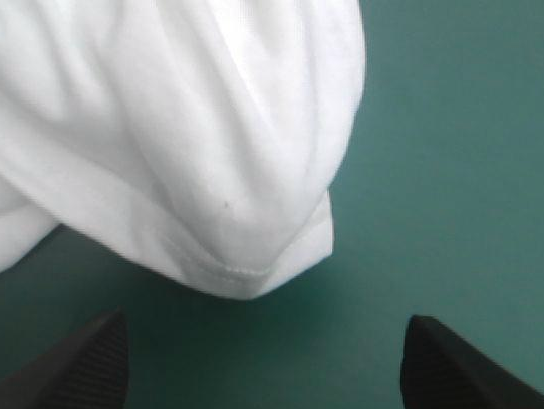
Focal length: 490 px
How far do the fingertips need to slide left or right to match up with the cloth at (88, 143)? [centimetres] Lining my fingers up with the cloth takes a sideways move of 5.5 centimetres left.
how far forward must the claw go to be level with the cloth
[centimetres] The remaining forward travel before the fingers are even with the cloth is 4.9 centimetres.
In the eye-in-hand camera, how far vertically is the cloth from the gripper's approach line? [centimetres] The vertical component of the cloth's offset from the gripper axis, in the wrist image, is 4.1 centimetres up.
